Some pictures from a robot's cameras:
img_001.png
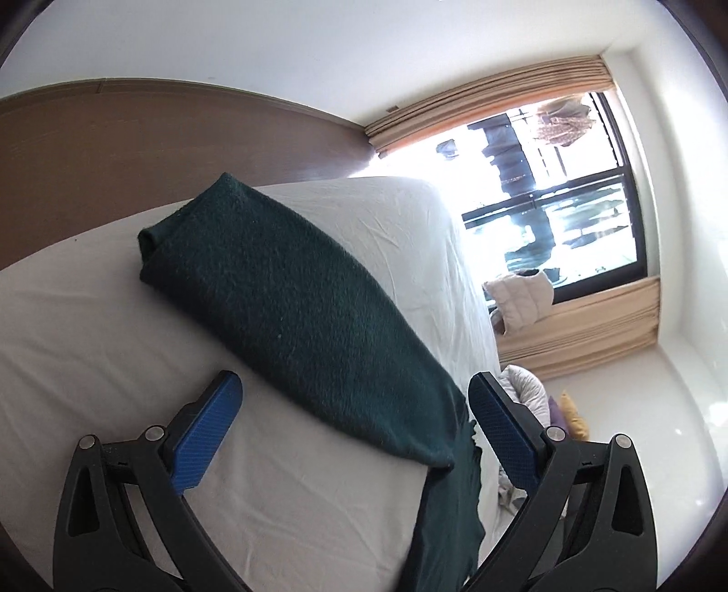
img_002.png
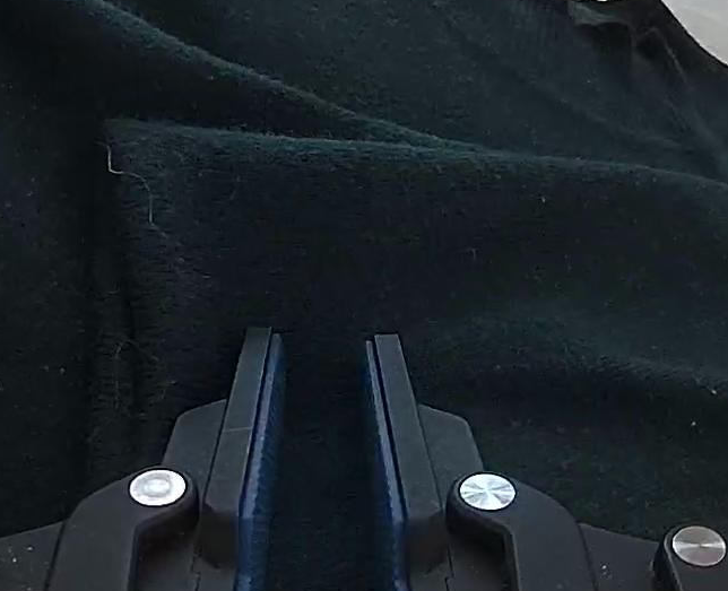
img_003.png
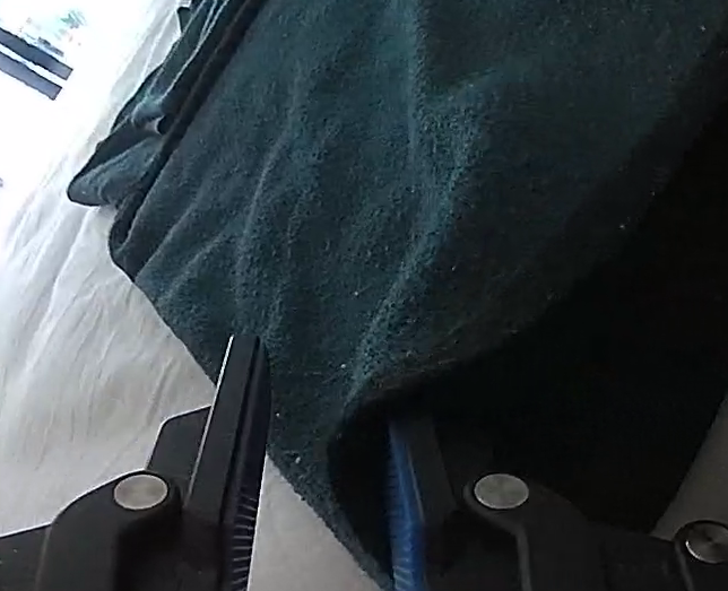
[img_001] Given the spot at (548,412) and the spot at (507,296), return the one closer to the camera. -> The spot at (548,412).
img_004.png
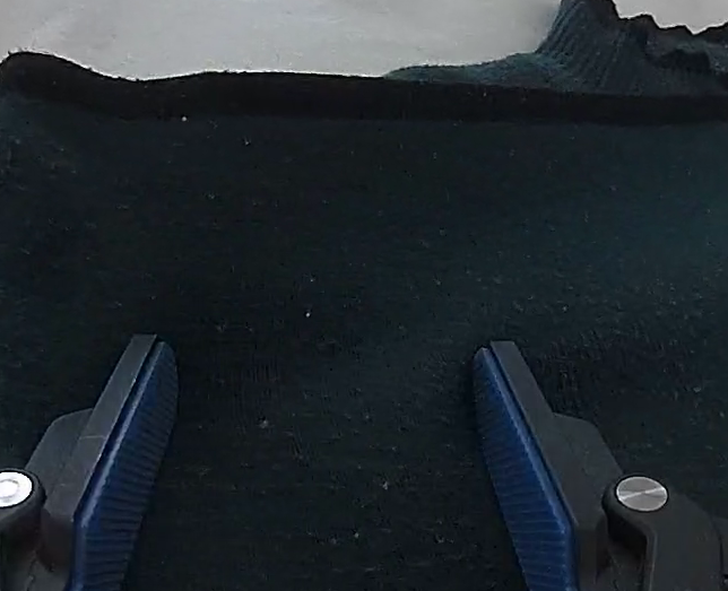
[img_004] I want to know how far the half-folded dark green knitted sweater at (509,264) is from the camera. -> 0.14 metres.
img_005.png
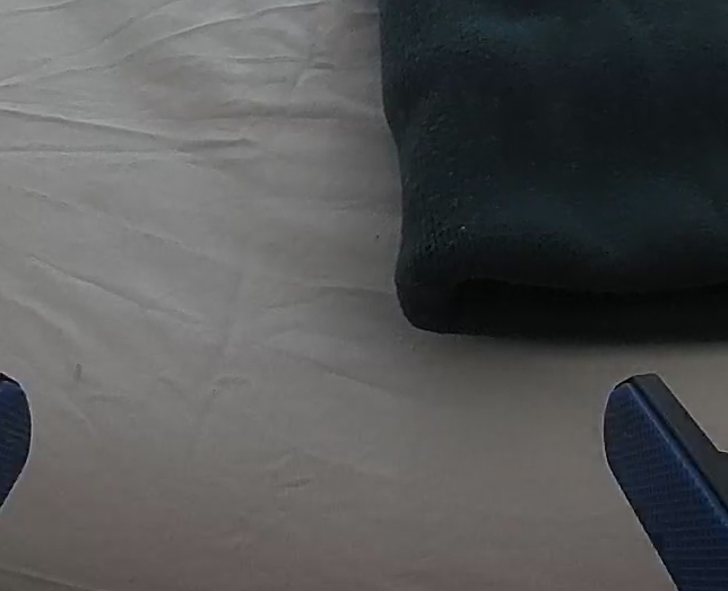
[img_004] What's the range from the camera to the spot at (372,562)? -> 0.11 metres.
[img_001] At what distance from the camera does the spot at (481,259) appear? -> 3.15 metres.
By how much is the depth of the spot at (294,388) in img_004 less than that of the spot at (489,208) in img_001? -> 2.07 metres.
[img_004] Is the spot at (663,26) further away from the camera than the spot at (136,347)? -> Yes.
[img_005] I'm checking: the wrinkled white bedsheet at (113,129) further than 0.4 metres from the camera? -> No.
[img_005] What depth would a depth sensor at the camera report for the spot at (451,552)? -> 0.19 metres.
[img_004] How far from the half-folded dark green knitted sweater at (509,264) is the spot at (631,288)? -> 0.03 metres.
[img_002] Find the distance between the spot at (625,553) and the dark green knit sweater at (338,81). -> 0.13 metres.
